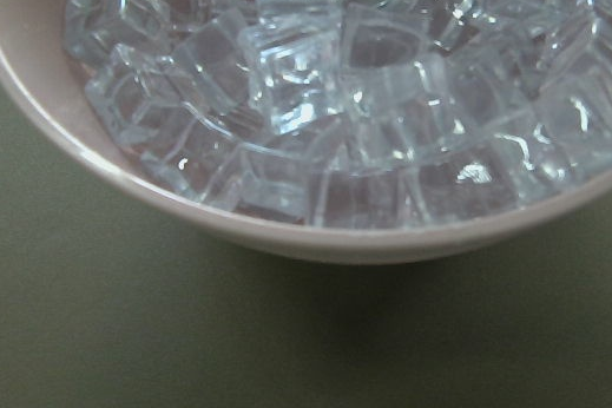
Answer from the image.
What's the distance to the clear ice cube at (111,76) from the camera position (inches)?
6.0 in
